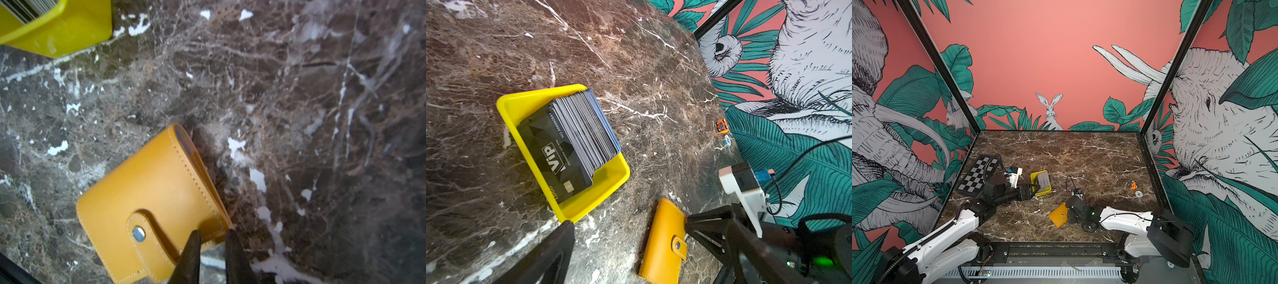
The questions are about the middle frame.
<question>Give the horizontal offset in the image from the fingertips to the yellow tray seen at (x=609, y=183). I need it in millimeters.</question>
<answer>Left: 48 millimeters.</answer>
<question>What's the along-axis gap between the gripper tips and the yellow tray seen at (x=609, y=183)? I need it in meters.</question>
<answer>Around 0.096 meters.</answer>
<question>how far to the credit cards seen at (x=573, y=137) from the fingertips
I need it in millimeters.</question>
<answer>Around 122 millimeters.</answer>
